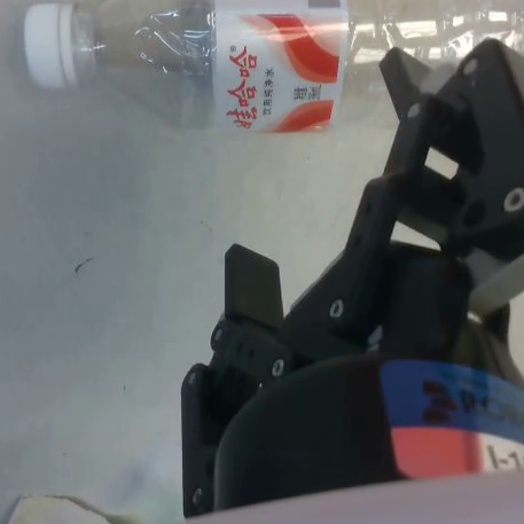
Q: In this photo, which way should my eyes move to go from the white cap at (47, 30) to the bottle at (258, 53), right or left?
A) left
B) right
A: B) right
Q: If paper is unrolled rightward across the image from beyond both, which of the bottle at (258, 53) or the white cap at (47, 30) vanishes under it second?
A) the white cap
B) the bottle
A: B) the bottle
